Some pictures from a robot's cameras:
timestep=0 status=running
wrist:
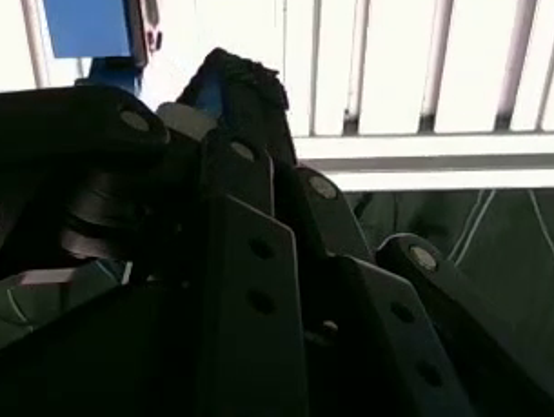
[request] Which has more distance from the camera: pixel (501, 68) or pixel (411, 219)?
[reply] Pixel (411, 219).
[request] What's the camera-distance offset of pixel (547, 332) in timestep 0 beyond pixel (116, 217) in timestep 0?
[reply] 161.2 centimeters.
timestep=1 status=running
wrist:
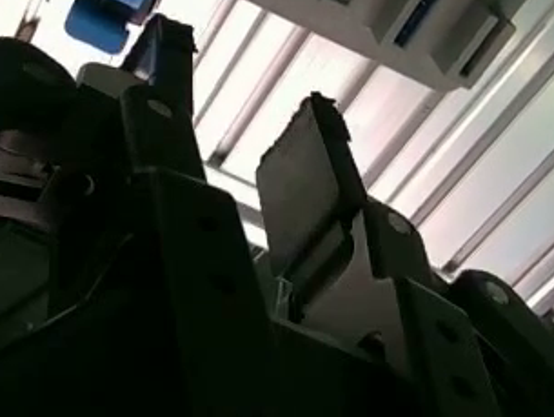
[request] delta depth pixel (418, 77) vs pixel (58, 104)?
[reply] 26.2 centimeters.
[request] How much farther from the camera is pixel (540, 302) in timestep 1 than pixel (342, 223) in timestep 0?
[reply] 35.1 centimeters.
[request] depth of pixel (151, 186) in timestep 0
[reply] 10.8 centimeters.
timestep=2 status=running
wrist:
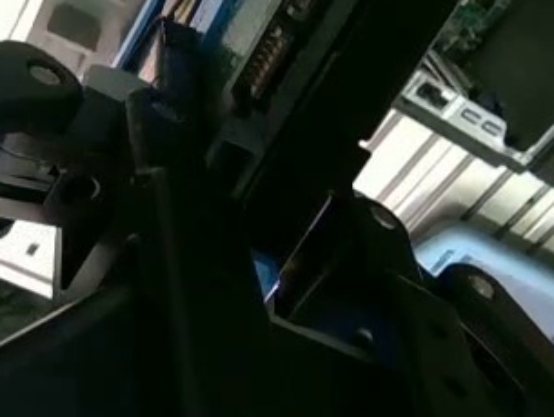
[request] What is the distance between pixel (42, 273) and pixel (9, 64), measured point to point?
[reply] 58.8 centimeters.
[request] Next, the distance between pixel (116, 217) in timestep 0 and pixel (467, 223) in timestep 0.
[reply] 146.8 centimeters.
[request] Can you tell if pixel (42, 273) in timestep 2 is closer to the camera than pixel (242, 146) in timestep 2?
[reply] Nope.
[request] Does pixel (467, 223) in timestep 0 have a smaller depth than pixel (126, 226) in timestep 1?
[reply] Nope.
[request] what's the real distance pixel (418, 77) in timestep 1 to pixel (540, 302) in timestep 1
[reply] 18.8 centimeters.
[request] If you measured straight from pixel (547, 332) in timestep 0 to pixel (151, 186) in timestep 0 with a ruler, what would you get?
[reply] 174.7 centimeters.
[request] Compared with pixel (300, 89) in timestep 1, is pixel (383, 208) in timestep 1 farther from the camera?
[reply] Nope.
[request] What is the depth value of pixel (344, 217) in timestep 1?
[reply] 12.5 centimeters.
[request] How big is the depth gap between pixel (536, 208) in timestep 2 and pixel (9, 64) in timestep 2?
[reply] 57.2 centimeters.
